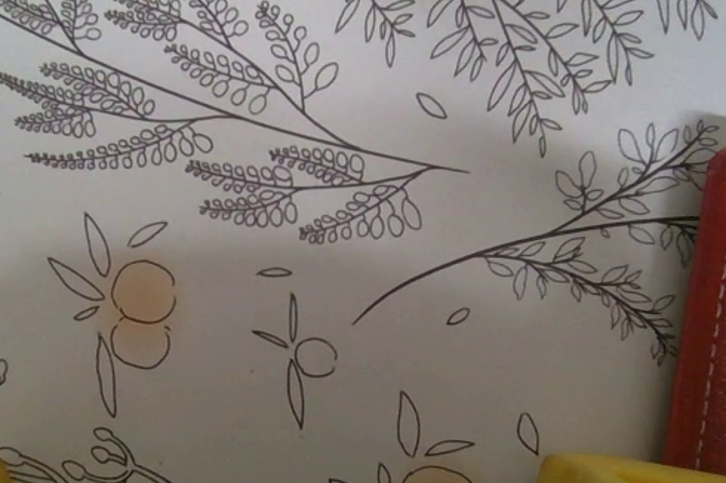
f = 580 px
Q: need to line up on the red card holder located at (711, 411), how much each way
A: right by 2.5 inches, up by 0.6 inches
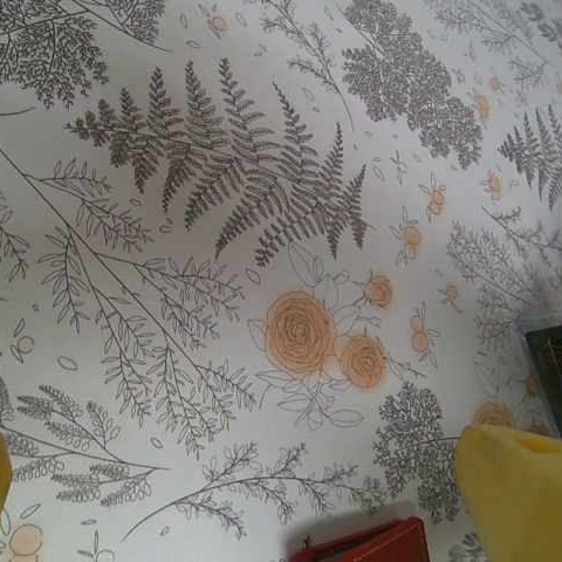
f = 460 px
Q: need to line up on the red card holder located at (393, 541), how much each way
A: right by 3.0 inches, down by 5.0 inches
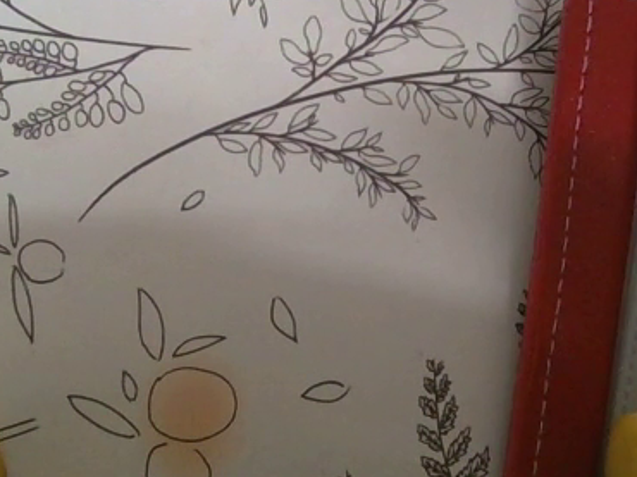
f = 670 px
Q: need to line up on the red card holder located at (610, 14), how much each way
A: right by 1.6 inches, up by 2.1 inches
